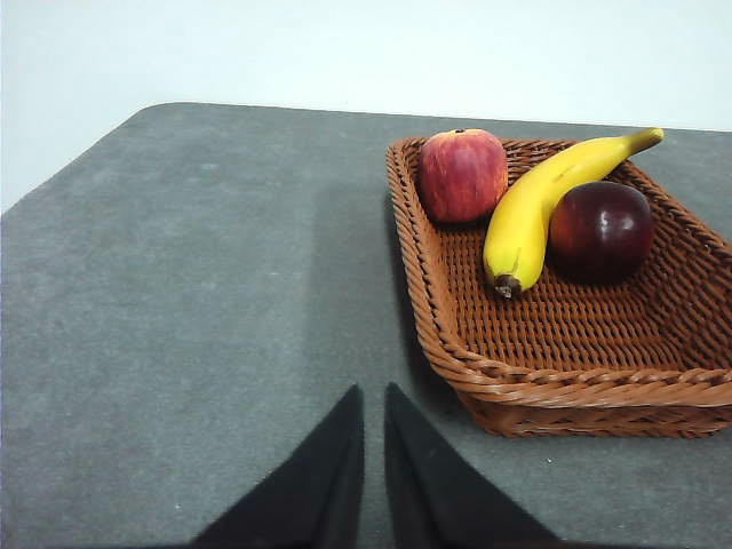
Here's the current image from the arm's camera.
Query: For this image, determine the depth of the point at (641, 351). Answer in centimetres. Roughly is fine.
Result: Its depth is about 30 centimetres.
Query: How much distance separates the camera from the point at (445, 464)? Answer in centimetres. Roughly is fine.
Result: That's 8 centimetres.
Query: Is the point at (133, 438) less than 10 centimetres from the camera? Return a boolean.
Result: false
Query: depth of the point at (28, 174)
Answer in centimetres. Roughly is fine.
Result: Maybe 71 centimetres.
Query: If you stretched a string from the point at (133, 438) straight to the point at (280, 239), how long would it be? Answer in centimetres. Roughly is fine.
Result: Approximately 19 centimetres.
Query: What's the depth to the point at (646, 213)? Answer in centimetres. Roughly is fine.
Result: I'd estimate 33 centimetres.
